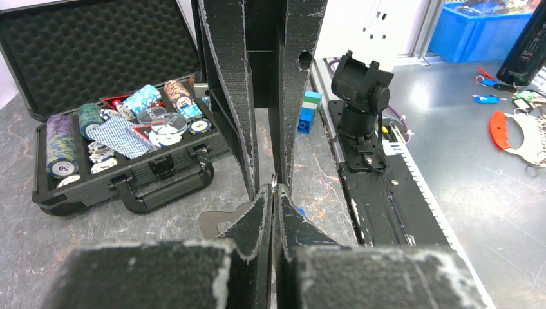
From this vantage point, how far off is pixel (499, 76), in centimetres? 65.0 cm
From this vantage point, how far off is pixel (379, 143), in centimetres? 48.8 cm
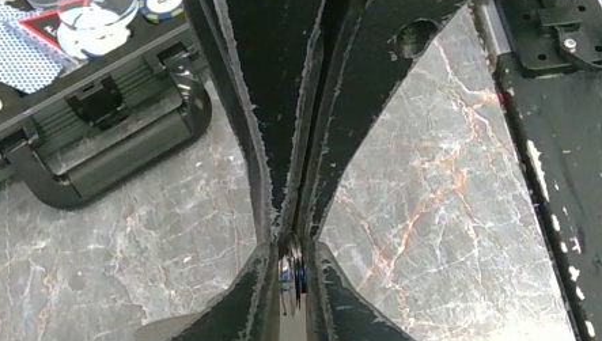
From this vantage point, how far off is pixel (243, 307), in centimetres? 10.1 cm
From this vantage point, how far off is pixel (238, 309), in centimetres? 10.1 cm
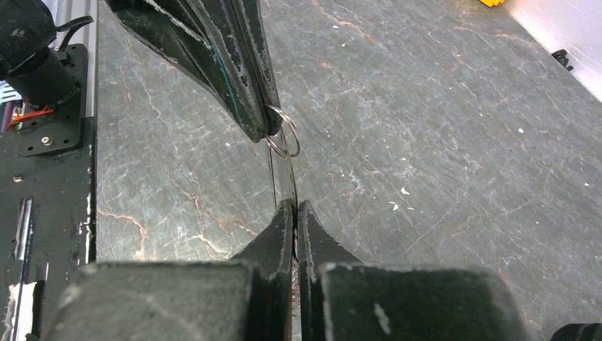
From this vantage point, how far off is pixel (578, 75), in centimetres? 48.1 cm
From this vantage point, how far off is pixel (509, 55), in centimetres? 49.4 cm
